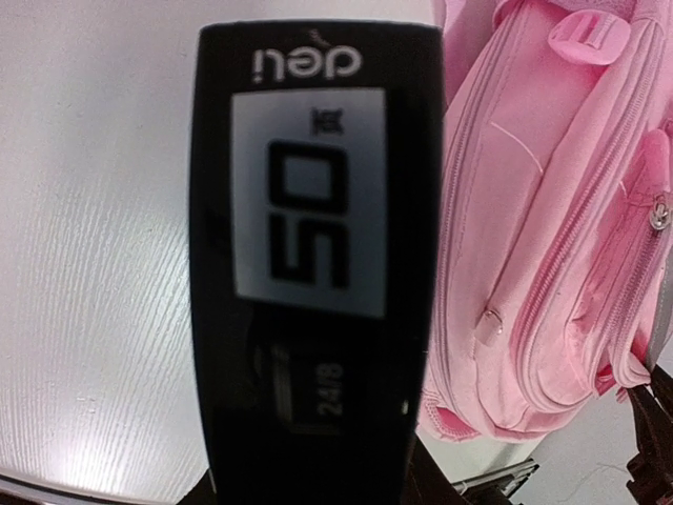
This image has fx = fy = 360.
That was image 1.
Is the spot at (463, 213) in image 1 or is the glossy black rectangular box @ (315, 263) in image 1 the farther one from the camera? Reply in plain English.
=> Comparing the spot at (463, 213) in image 1 with the glossy black rectangular box @ (315, 263) in image 1, the object at greater depth is the spot at (463, 213) in image 1.
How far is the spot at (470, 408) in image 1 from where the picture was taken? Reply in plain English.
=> Measured from the camera, the spot at (470, 408) in image 1 is 0.174 meters away.
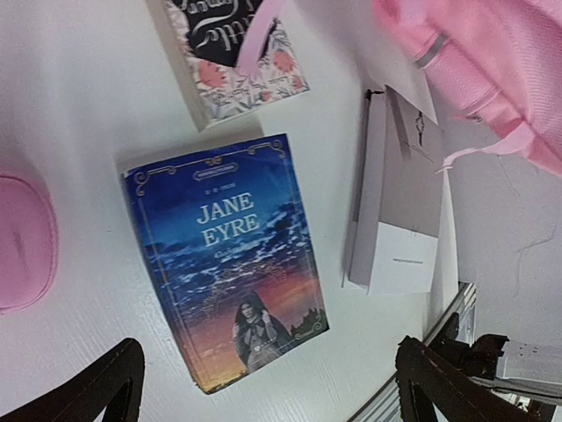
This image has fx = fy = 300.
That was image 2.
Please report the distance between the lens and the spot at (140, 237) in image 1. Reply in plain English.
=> The camera is separated from the spot at (140, 237) in image 1 by 0.165 meters.
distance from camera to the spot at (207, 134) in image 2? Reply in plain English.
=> Relative to the camera, the spot at (207, 134) in image 2 sits at a depth of 0.262 meters.
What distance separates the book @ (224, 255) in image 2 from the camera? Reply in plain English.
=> The image puts the book @ (224, 255) in image 2 at a depth of 0.244 meters.
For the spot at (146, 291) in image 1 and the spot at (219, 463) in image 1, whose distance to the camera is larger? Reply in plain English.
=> Of the spot at (146, 291) in image 1 and the spot at (219, 463) in image 1, the one with the larger depth is the spot at (146, 291) in image 1.
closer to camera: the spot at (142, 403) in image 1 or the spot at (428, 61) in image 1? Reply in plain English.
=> In the depth comparison of the spot at (142, 403) in image 1 and the spot at (428, 61) in image 1, the closer one is the spot at (428, 61) in image 1.
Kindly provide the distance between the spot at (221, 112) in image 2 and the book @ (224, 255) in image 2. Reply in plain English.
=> The distance separating the spot at (221, 112) in image 2 and the book @ (224, 255) in image 2 is roughly 0.119 meters.
